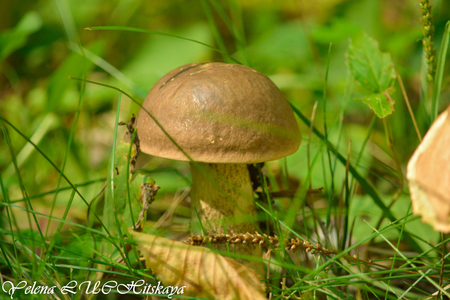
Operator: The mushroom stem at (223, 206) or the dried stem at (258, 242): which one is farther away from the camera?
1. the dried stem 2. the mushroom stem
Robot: 2
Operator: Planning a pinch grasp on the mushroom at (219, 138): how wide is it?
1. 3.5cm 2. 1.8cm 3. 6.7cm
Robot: 3
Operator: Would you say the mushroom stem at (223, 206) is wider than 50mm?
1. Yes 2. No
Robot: 2
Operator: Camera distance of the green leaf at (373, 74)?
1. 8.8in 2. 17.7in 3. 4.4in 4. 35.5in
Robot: 1
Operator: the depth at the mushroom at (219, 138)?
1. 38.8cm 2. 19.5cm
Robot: 2
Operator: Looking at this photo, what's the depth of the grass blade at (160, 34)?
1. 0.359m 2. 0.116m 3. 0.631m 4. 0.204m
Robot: 4
